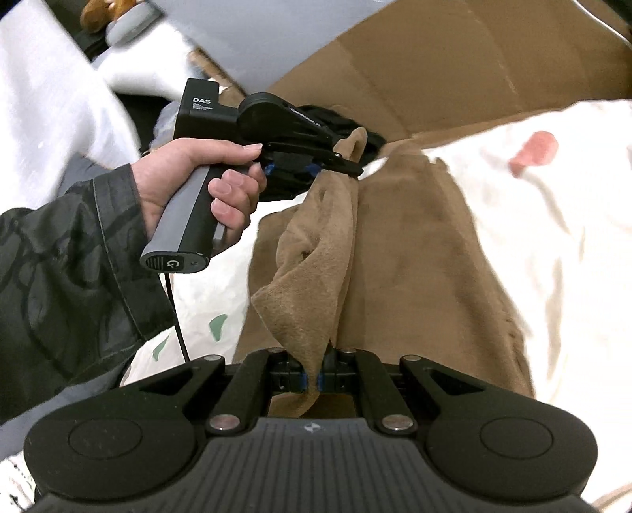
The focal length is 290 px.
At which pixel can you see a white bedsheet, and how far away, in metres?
(553, 221), 0.173 metres

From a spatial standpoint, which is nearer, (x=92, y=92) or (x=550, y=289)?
(x=550, y=289)

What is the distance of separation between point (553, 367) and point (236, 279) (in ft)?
1.540

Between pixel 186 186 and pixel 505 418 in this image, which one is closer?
pixel 505 418

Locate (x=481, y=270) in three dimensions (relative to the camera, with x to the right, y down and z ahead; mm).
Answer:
(118, 1, 183)

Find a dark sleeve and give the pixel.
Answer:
(59, 268)

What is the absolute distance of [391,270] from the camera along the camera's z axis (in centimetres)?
24.9

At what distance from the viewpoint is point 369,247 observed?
0.956 feet

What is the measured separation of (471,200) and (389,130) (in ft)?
0.964

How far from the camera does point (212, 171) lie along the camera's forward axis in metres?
0.190

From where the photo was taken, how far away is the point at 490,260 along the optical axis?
0.201 meters

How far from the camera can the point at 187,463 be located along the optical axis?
4.2cm

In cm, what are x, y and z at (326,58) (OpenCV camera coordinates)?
(2.1, -36.0, 41.1)

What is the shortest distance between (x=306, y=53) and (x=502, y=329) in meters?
0.560

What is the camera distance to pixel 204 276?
0.565m

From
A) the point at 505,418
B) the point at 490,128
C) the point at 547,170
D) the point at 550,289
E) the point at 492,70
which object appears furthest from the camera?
the point at 490,128

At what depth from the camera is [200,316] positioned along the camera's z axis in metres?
0.507

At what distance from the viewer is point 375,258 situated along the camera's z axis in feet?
0.899

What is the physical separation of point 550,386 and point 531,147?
0.773ft
